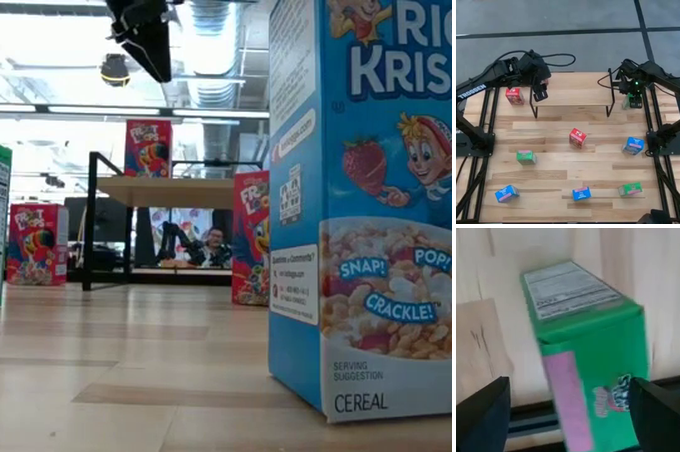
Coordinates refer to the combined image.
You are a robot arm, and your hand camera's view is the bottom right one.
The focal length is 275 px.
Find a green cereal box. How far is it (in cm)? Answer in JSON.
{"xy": [598, 383], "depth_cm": 12.0}
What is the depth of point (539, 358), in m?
0.246
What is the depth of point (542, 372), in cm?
25.2
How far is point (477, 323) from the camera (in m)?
0.225
